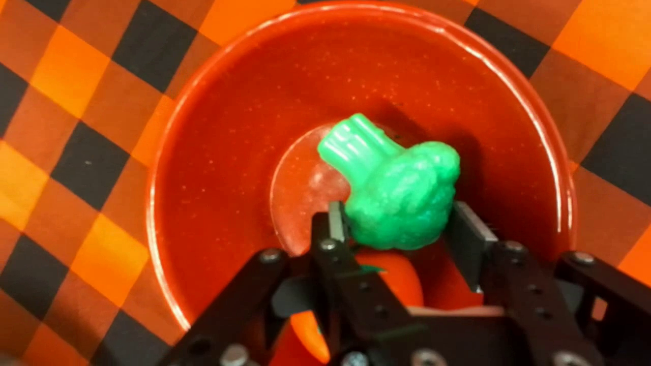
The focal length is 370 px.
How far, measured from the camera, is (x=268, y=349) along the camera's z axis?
0.351ft

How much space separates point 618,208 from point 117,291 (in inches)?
10.67

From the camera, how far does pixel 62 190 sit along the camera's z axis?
0.738 ft

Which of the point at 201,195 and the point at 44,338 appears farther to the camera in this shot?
the point at 44,338

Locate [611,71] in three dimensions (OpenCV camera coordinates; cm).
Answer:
(13.3, -5.2, 17.4)

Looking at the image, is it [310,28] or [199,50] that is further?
[199,50]

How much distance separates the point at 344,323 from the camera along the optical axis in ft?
0.331

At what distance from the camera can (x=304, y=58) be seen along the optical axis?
148mm

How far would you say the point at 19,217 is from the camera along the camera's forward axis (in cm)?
23.1

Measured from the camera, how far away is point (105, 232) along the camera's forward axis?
22.1cm

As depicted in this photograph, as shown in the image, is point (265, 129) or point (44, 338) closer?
point (265, 129)

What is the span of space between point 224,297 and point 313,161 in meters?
0.107

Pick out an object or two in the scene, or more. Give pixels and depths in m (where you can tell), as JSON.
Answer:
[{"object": "orange bowl", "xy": [224, 137], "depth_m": 0.172}, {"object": "green broccoli toy", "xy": [402, 193], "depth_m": 0.145}, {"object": "red round toy", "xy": [402, 276]}]

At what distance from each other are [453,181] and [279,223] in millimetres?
94

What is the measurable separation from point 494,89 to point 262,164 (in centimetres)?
11.4

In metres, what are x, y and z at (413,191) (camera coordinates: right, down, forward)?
(0.034, 0.003, 0.144)

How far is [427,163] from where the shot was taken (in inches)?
5.68

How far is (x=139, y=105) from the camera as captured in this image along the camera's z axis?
0.703ft
